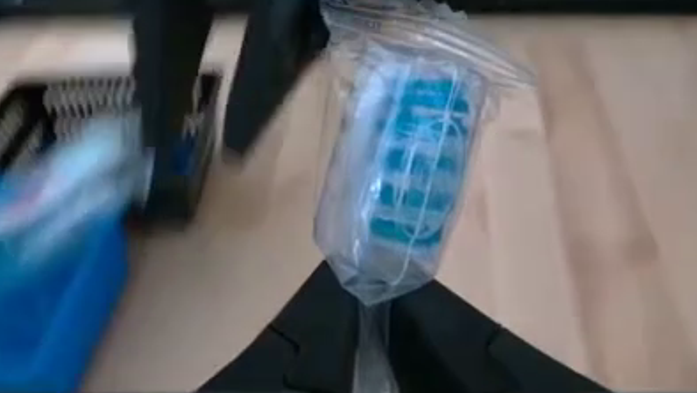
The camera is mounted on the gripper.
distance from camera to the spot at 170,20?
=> 17.6 centimeters
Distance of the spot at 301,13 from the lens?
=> 17.1 centimeters
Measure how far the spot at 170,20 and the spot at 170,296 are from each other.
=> 18.7 centimeters
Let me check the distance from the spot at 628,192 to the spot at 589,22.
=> 21.1 centimeters
